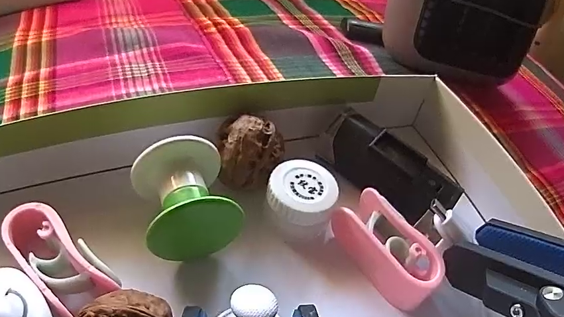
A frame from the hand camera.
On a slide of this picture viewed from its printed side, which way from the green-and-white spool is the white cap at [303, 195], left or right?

right

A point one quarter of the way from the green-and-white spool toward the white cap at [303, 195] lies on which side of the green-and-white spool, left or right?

right

